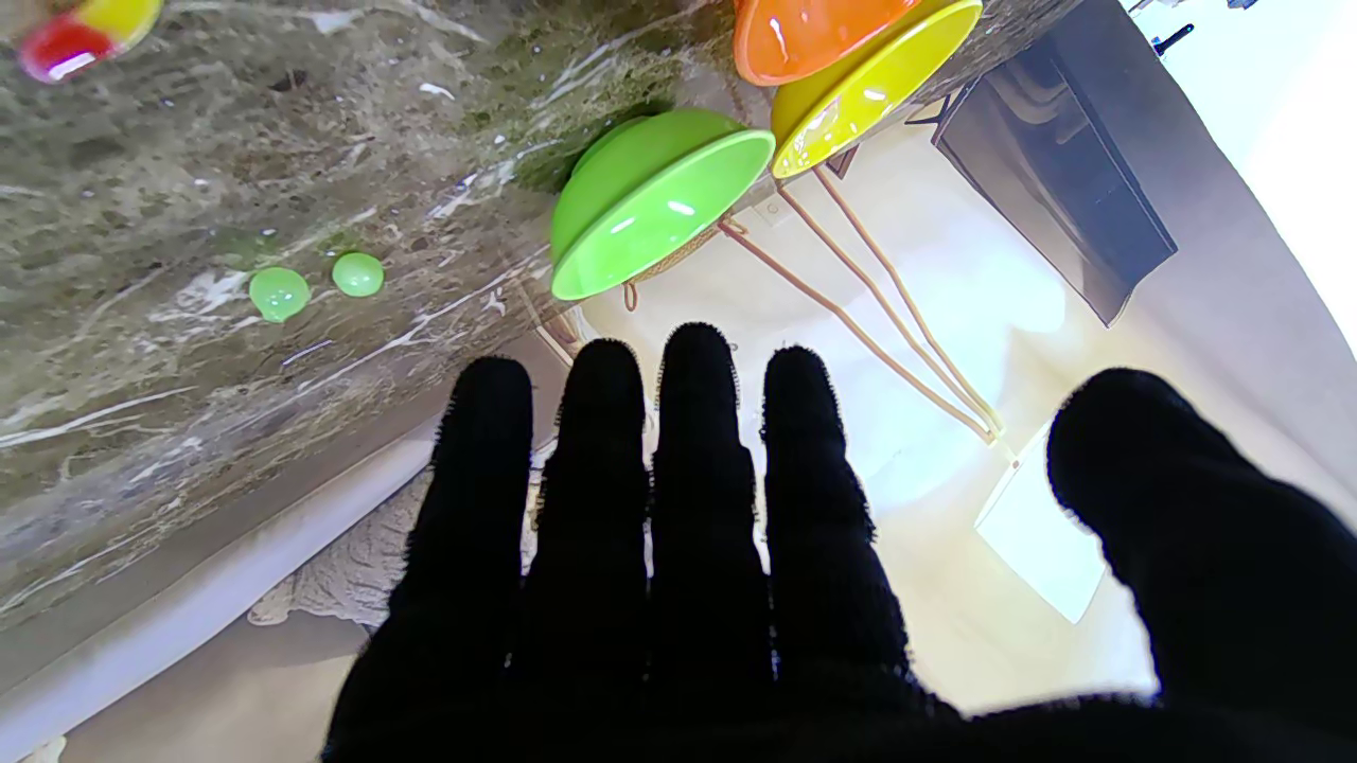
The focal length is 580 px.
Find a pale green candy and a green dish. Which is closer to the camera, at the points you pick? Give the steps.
Pale green candy: pixel (280, 293), depth ≈ 22.5 cm
Green dish: pixel (666, 171), depth ≈ 26.3 cm
Comparison: 22.5 < 26.3
Answer: pale green candy
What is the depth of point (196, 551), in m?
0.455
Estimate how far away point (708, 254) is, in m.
0.755
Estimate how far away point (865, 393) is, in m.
0.759
